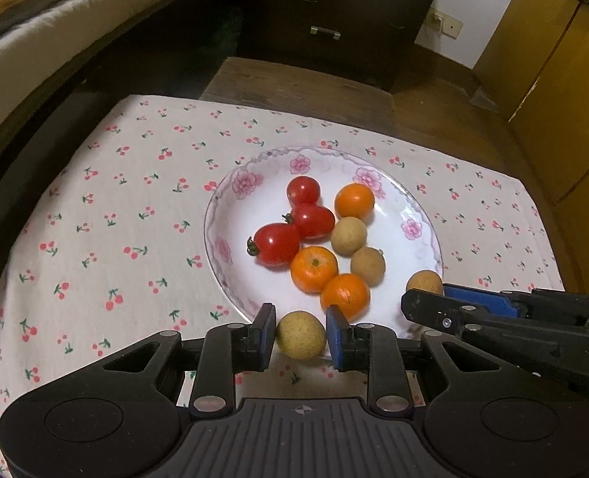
farther from camera: the yellowish longan at <300, 334> or the cloth-covered table at <96, 230>? the cloth-covered table
Which has the larger distance to the camera, pixel <303, 240> or pixel <115, 87>? pixel <115, 87>
Okay, pixel <380, 405> versus pixel <88, 308>: which one's closer to the camera? pixel <380, 405>
i need the depth for the white flowered plate at <228, 226>
Measure in cm. 22.5 cm
Let me know the depth of pixel <393, 112>. Measure in cm. 42.6 cm
Work out how far pixel <262, 330> is from the camera's viewpoint. Measure in cm. 11.6 cm
Estimate, in the real 3D scene, the distance from pixel <262, 330> to the white flowered plate at <228, 226>. Measure in cm. 12.3 cm
What is the direct line distance between the cloth-covered table at <96, 230> and the yellowish longan at <300, 334>? Measure in cm. 18.6 cm
